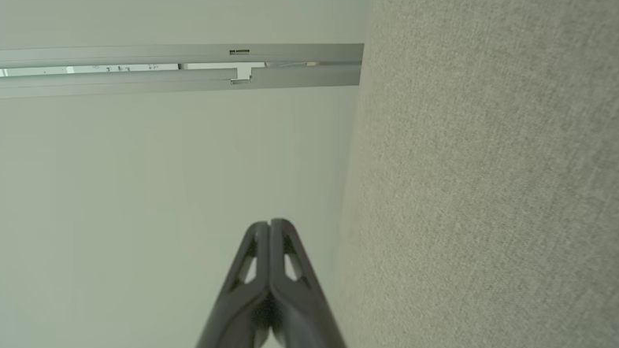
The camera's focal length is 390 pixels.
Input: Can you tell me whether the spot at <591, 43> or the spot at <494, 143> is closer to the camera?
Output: The spot at <591, 43>
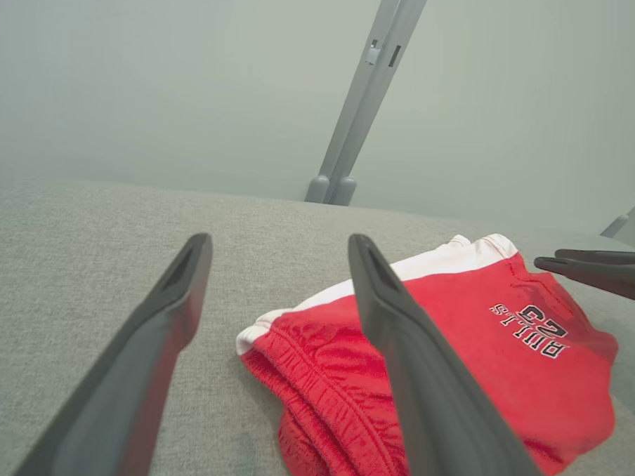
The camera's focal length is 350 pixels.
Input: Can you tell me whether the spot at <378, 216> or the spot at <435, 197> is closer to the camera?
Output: The spot at <378, 216>
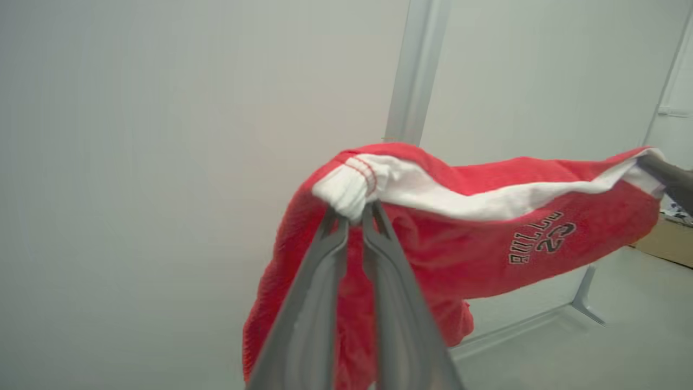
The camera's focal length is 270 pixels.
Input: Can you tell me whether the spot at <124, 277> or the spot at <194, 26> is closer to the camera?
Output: The spot at <194, 26>
